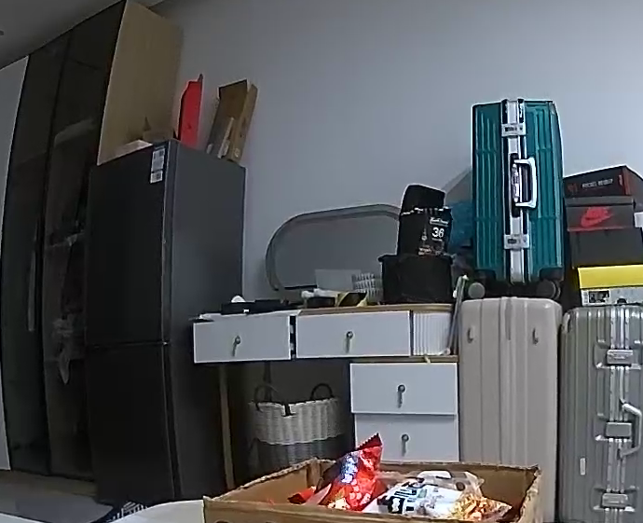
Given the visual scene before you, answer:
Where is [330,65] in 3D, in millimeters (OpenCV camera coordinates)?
(1, -1001, 2791)

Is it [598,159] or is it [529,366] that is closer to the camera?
[529,366]

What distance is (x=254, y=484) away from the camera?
0.397m

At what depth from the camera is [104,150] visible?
107.93 inches

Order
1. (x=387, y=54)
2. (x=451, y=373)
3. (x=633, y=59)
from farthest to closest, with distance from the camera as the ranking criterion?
(x=387, y=54), (x=633, y=59), (x=451, y=373)

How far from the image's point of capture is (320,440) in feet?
6.693

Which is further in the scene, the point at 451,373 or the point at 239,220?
the point at 239,220

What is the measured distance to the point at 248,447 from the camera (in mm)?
2277

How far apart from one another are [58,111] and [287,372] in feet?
6.881

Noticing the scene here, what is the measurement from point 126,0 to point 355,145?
1.641m

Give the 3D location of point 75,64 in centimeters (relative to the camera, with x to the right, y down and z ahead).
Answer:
(-145.0, -121.2, 297.8)

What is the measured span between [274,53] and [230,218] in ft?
3.109

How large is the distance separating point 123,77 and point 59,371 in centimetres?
155.0

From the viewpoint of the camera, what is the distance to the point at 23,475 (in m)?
2.907

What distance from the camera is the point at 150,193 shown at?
2404 mm

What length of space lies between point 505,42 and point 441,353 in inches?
61.15

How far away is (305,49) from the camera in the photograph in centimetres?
287.0

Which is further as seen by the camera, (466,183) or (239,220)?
(239,220)

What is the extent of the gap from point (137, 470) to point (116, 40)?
86.73 inches

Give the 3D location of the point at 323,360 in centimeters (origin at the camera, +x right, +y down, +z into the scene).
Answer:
(0.8, 36.5, 210.6)

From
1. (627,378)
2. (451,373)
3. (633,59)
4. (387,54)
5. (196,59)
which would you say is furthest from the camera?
(196,59)

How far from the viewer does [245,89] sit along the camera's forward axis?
2923 mm

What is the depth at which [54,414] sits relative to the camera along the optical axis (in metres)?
2.763
